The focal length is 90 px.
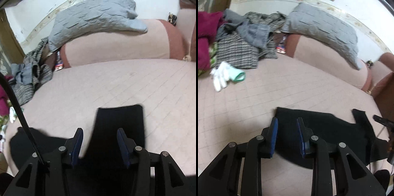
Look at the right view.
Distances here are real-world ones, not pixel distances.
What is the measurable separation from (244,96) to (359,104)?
569 mm

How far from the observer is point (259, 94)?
26.9 cm

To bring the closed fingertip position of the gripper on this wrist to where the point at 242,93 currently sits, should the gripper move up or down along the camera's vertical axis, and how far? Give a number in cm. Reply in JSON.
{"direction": "up", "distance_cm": 5.1}

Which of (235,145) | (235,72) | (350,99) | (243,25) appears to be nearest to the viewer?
(235,145)

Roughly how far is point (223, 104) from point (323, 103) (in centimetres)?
33.6

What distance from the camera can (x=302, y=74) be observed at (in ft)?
1.489

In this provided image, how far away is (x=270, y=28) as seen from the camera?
42.7 cm

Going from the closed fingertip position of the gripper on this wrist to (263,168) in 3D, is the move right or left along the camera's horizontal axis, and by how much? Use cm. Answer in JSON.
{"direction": "left", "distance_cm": 4.7}

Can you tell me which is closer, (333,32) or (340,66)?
(333,32)

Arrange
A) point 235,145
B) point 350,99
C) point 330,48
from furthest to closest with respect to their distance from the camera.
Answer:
point 330,48
point 350,99
point 235,145

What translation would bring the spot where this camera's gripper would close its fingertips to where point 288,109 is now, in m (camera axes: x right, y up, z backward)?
(-0.005, 0.007, -0.092)

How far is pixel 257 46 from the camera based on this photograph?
35.3 centimetres

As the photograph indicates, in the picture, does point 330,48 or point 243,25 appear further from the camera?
point 330,48

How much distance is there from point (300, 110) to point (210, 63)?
41.8 centimetres

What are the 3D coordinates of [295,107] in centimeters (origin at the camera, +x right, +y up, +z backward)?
(-0.1, -2.8, -28.4)

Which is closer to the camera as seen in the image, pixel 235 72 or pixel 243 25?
pixel 235 72

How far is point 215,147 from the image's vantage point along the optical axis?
0.370 ft

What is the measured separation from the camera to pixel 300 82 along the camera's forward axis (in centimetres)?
39.4

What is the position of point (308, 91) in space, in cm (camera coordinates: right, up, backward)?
(5.2, 2.6, -36.8)

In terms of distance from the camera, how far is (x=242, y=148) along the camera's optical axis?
0.062m

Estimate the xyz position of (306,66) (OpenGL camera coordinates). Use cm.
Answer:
(7.0, 19.4, -56.0)

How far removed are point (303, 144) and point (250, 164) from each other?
4.7 centimetres

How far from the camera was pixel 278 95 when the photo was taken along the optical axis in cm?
29.6

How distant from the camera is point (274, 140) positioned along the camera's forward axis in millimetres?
79

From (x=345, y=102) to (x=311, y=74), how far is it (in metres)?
0.235

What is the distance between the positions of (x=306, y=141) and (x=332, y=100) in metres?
0.342

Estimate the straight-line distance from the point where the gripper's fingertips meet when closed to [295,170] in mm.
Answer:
118
